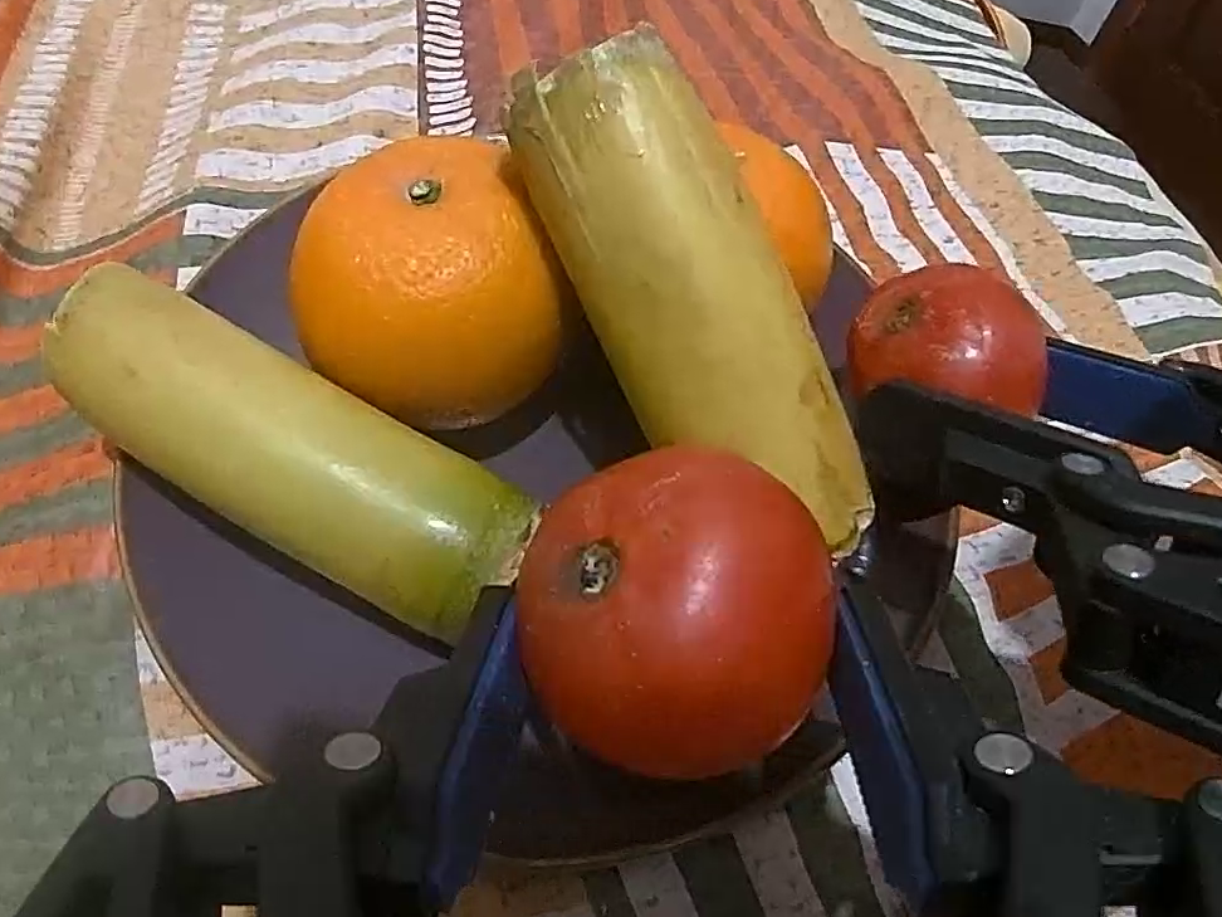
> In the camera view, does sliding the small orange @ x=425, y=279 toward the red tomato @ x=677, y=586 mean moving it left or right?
Right
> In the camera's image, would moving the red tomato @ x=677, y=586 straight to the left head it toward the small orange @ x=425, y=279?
Yes
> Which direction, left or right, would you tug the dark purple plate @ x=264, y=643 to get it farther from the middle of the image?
Left
